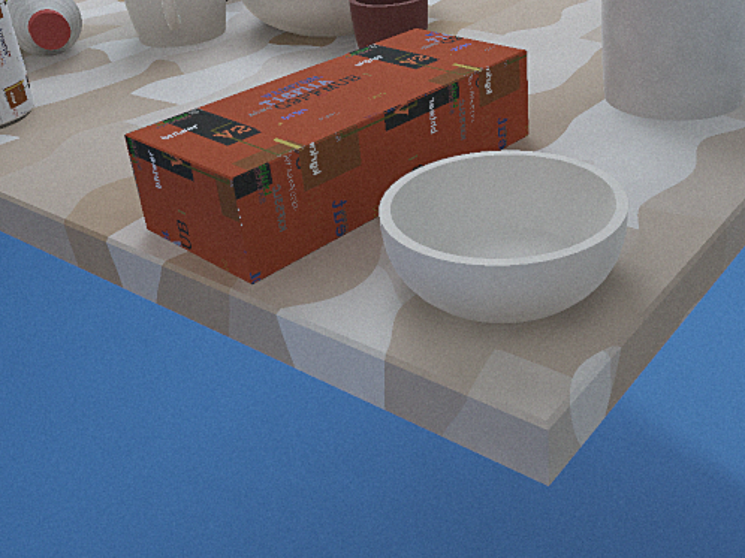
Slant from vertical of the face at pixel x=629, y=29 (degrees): 2°
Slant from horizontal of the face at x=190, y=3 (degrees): 84°
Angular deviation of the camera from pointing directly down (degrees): 58°
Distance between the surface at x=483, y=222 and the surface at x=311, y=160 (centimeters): 8.7 cm
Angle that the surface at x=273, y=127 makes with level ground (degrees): 0°
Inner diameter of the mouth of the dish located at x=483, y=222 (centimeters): 9.6 cm
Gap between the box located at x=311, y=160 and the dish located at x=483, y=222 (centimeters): 3.2 cm
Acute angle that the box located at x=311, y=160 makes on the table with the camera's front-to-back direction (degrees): 49°
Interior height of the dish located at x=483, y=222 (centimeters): 3.3 cm
